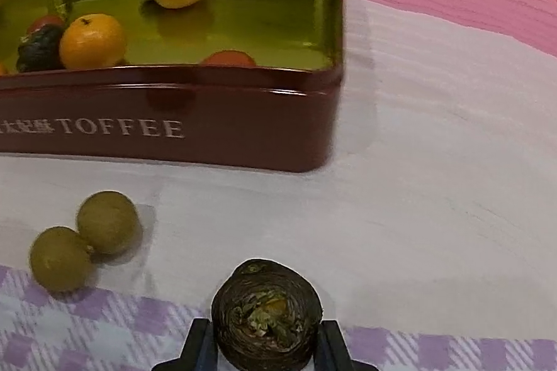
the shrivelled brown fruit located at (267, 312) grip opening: 4 centimetres.
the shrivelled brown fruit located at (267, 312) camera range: 11 centimetres.
